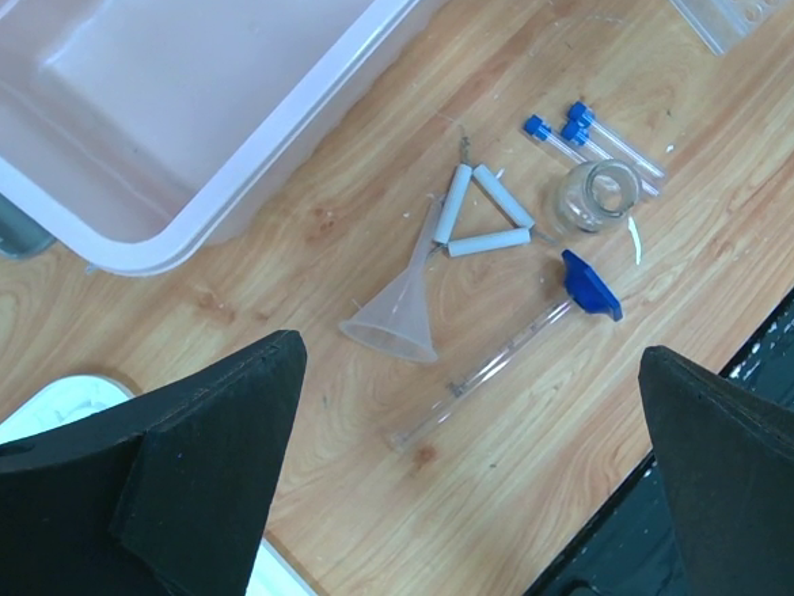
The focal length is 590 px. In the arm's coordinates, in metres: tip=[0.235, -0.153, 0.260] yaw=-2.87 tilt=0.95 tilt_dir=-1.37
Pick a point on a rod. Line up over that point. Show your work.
Rod: at (502, 353)
Where the gripper would land: (435, 331)
Offset right in the image ~ 0.046 m
Offset up in the image ~ -0.014 m
Image right, in the arm's axes = (cos(yaw), sin(yaw)) = (cos(-2.87), sin(-2.87)) = (-0.963, -0.268)
Image up, in the arm's axes = (-sin(yaw), cos(yaw)) = (0.268, -0.963)
Move = offset right * image right + offset up * image up = 0.046 * (-0.963, -0.268) + (-0.014) * (0.268, -0.963) = (-0.048, 0.001) m
Goal = tip + move = (0.235, -0.153) + (-0.048, 0.001) = (0.187, -0.152) m
Distance to move = sqrt((-0.048)**2 + 0.001**2) = 0.048 m
Lined up before the move (within 0.02 m)? 0.048 >= 0.02, so no
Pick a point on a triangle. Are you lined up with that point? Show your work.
Triangle: at (479, 216)
Where the gripper would land: (435, 331)
Offset right in the image ~ 0.028 m
Offset up in the image ~ 0.079 m
Image right, in the arm's axes = (cos(yaw), sin(yaw)) = (cos(-2.87), sin(-2.87)) = (-0.963, -0.268)
Image up, in the arm's axes = (-sin(yaw), cos(yaw)) = (0.268, -0.963)
Move = offset right * image right + offset up * image up = 0.028 * (-0.963, -0.268) + 0.079 * (0.268, -0.963) = (-0.006, -0.084) m
Goal = tip + move = (0.235, -0.153) + (-0.006, -0.084) = (0.229, -0.237) m
Distance to move = sqrt((-0.006)**2 + (-0.084)**2) = 0.084 m
Lined up (within 0.02 m)? 0.084 >= 0.02, so no
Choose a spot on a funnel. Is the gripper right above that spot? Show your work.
Funnel: at (395, 318)
Where the gripper would land: (435, 331)
Offset right in the image ~ -0.026 m
Offset up in the image ~ 0.008 m
Image right, in the arm's axes = (cos(yaw), sin(yaw)) = (cos(-2.87), sin(-2.87)) = (-0.963, -0.268)
Image up, in the arm's axes = (-sin(yaw), cos(yaw)) = (0.268, -0.963)
Move = offset right * image right + offset up * image up = -0.026 * (-0.963, -0.268) + 0.008 * (0.268, -0.963) = (0.027, -0.001) m
Goal = tip + move = (0.235, -0.153) + (0.027, -0.001) = (0.262, -0.154) m
Distance to move = sqrt(0.027**2 + (-0.001)**2) = 0.027 m
Lined up (within 0.02 m)? 0.027 >= 0.02, so no
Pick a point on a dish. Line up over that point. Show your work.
Dish: at (596, 197)
Where the gripper would land: (435, 331)
Offset right in the image ~ 0.088 m
Offset up in the image ~ 0.079 m
Image right, in the arm's axes = (cos(yaw), sin(yaw)) = (cos(-2.87), sin(-2.87)) = (-0.963, -0.268)
Image up, in the arm's axes = (-sin(yaw), cos(yaw)) = (0.268, -0.963)
Move = offset right * image right + offset up * image up = 0.088 * (-0.963, -0.268) + 0.079 * (0.268, -0.963) = (-0.064, -0.100) m
Goal = tip + move = (0.235, -0.153) + (-0.064, -0.100) = (0.171, -0.253) m
Distance to move = sqrt((-0.064)**2 + (-0.100)**2) = 0.119 m
Lined up before the move (within 0.02 m)? 0.119 >= 0.02, so no
